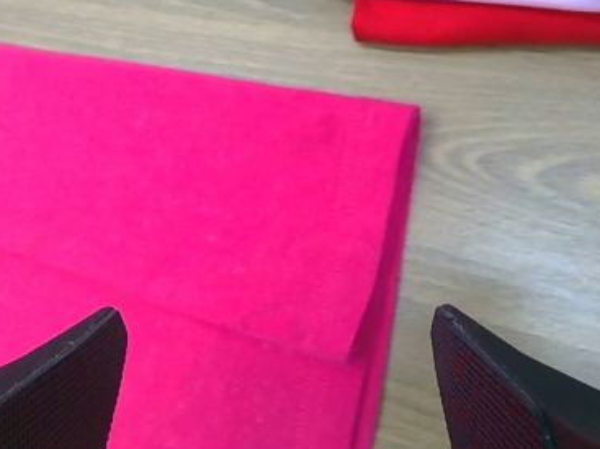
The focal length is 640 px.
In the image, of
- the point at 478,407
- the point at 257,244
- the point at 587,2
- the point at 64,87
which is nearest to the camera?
the point at 478,407

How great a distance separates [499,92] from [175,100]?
13.1cm

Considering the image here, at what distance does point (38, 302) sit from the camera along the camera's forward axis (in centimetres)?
28.0

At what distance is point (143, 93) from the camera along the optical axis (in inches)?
10.92

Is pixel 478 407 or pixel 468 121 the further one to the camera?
pixel 468 121

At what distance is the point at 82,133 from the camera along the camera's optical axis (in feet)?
0.931

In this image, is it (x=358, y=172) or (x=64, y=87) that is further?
(x=64, y=87)

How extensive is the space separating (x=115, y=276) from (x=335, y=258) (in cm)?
9.6

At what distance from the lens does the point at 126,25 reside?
0.946ft

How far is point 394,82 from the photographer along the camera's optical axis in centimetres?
25.2

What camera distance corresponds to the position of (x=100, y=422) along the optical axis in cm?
13.0

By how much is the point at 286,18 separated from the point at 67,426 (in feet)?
0.656

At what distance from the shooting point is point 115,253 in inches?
10.70

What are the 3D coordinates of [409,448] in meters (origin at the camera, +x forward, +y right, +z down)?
(0.232, 0.040, 0.082)

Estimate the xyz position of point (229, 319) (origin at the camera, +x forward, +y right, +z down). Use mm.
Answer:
(254, -28, 38)

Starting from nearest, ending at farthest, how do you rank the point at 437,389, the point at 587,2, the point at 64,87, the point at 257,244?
the point at 587,2
the point at 437,389
the point at 257,244
the point at 64,87

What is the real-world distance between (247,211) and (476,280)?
0.092 m

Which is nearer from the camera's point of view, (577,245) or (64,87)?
(577,245)

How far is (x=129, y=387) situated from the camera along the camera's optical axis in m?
0.263

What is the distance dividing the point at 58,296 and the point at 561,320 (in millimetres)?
204

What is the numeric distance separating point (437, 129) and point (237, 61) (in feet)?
0.291

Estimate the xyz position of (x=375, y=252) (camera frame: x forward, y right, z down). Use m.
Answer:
(0.239, 0.028, 0.010)

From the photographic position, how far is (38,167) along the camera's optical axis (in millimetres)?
288
